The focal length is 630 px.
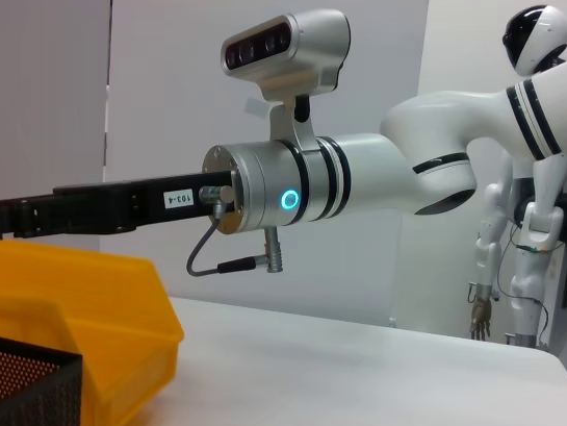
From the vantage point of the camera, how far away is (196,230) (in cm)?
84.3

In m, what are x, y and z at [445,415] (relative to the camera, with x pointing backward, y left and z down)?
(-0.565, -0.145, 0.181)

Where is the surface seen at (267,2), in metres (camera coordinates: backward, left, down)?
(-0.796, 0.019, -0.261)

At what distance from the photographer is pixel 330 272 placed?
0.83m

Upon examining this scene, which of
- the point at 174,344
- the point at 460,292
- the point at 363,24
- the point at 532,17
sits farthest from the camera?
the point at 460,292

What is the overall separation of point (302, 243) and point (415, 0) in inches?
13.06

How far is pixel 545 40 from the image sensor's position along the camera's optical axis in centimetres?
189.1

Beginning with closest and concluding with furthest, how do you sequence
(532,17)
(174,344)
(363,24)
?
1. (174,344)
2. (363,24)
3. (532,17)

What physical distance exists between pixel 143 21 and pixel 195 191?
0.46m

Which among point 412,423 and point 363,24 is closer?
point 412,423

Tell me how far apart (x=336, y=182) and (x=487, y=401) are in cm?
28.0

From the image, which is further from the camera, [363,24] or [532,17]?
[532,17]

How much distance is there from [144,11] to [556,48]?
1.48 meters

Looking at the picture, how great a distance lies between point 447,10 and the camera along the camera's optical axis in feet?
7.41

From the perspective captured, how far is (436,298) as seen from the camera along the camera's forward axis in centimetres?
238.4

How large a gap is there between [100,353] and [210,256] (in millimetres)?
319

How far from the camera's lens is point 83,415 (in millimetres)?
407

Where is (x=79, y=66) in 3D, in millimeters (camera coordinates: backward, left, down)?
(-804, 254, -183)

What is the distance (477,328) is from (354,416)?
1.87 m

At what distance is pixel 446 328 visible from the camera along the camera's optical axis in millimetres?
2382

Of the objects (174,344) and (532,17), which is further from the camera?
(532,17)

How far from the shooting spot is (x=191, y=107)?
2.698 ft

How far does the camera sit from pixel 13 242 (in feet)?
1.84
